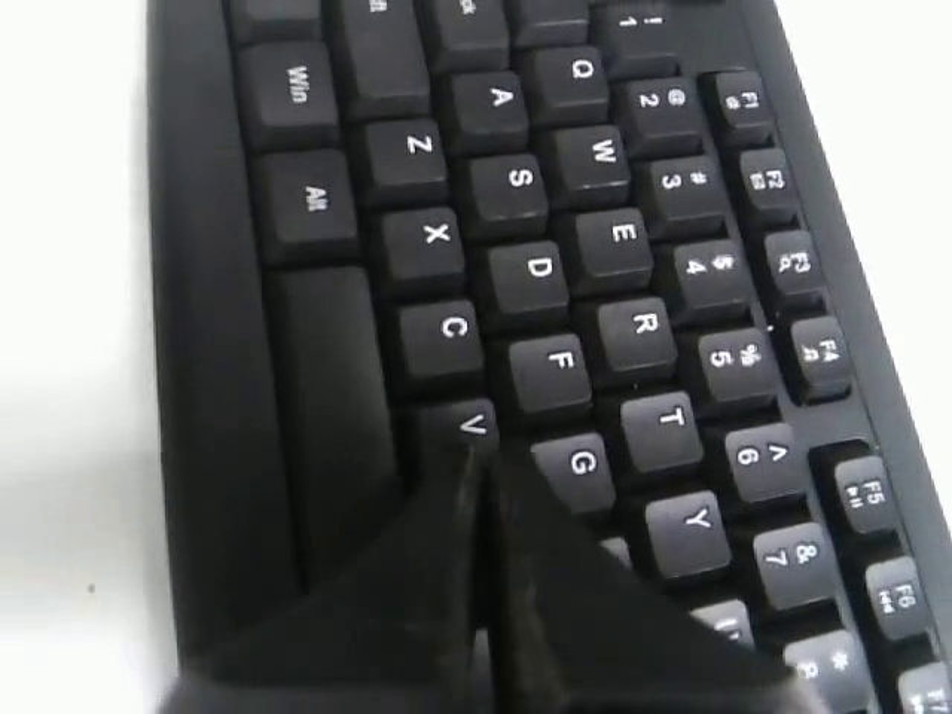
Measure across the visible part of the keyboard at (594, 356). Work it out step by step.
Actual size ≈ 14.6 cm
Endpoints: (158, 356), (888, 356)
Apparent size = 888 - 158 = 730 px
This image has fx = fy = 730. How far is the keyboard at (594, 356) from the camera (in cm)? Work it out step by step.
Depth = focal length · actual size / apparent size = 730 · 14.6 / 730 = 14.6 cm
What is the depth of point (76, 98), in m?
0.15
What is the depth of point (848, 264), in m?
0.16
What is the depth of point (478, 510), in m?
0.10
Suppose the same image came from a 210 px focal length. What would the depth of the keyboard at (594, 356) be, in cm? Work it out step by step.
Depth = focal length · actual size / apparent size = 210 · 14.6 / 730 = 4.2 cm
